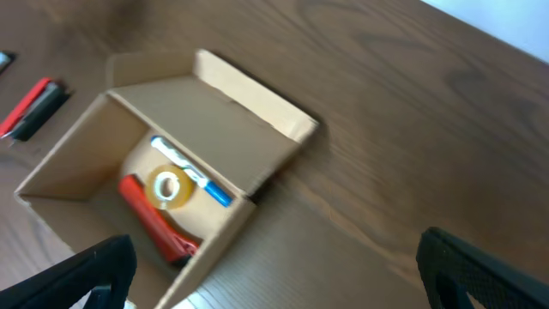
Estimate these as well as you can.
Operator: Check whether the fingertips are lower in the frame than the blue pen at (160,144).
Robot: yes
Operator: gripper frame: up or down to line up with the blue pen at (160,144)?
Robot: down
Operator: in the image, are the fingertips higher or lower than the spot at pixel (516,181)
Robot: lower
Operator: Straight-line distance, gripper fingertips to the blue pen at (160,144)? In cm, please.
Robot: 31.4
